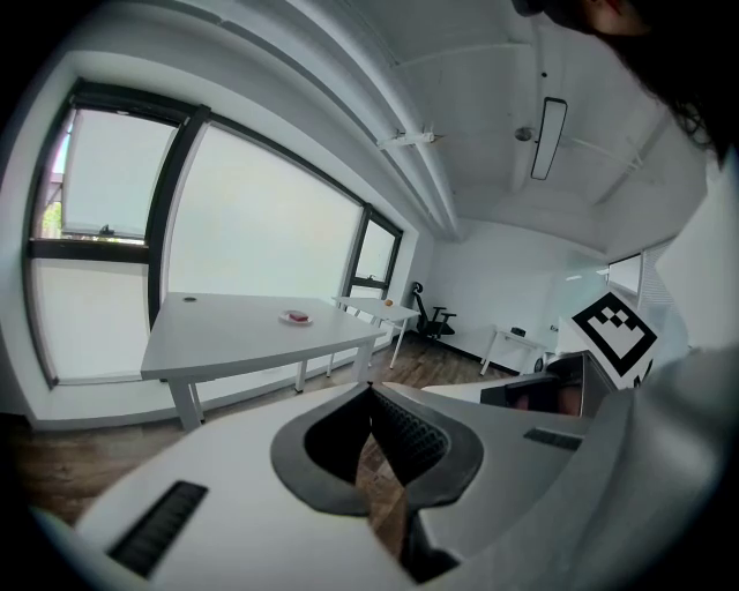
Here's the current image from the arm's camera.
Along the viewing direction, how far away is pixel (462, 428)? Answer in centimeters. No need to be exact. 5 cm
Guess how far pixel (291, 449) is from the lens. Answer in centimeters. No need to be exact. 4 cm
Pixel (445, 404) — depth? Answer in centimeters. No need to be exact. 7 cm
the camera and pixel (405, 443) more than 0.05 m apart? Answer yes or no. yes
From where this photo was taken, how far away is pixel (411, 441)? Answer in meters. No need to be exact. 0.07 m
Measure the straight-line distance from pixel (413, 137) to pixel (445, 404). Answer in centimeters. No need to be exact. 133 cm
